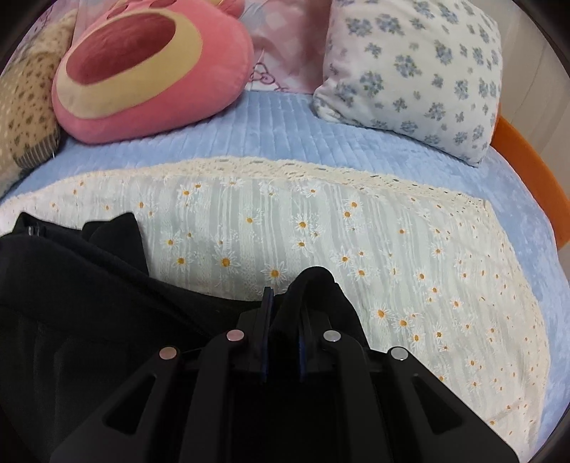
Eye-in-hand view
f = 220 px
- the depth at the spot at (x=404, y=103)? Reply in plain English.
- That's 24 cm.
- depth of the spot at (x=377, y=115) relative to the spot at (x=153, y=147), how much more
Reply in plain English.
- The gap is 7 cm.
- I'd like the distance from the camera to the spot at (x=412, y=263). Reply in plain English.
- About 15 cm.
